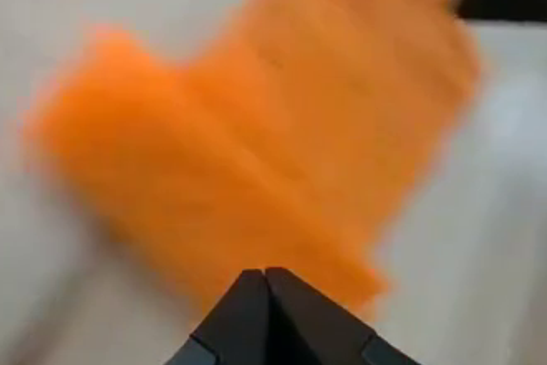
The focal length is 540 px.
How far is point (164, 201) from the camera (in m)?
0.166
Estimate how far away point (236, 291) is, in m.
0.091
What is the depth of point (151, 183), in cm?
16.5
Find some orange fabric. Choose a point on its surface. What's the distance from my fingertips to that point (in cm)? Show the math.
Where the fingertips would meet: at (269, 295), depth ≈ 11.0 cm
Orange fabric: at (212, 219), depth ≈ 17.3 cm
Ahead = object depth - fingertip depth = 17.3 - 11.0 = 6.3 cm
Right of the fingertips ≈ -1.2 cm
Down from the fingertips ≈ -1.3 cm
Straight-line distance = sqrt(ahead^2 + right^2 + down^2) = sqrt(6.3^2 + (-1.2)^2 + (-1.3)^2) = 6.5 cm
